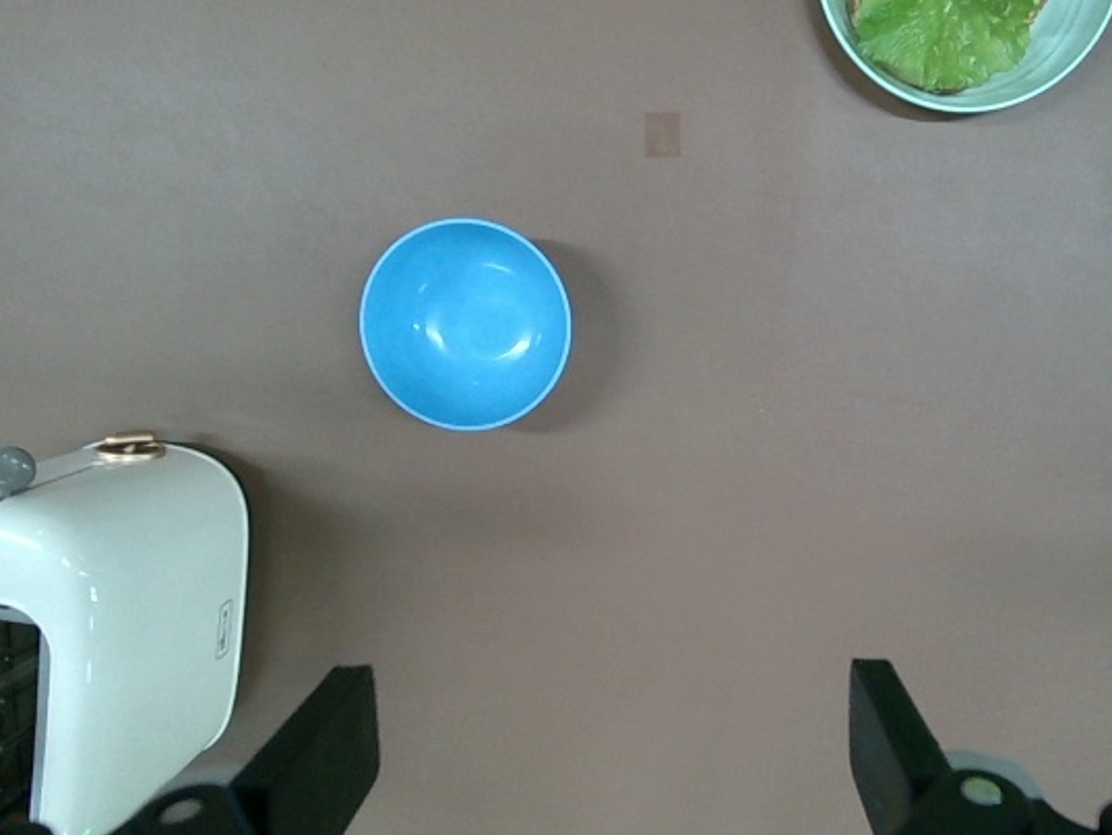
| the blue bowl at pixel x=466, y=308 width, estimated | 0.132 meters. |
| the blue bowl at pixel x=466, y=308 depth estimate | 0.551 meters. |
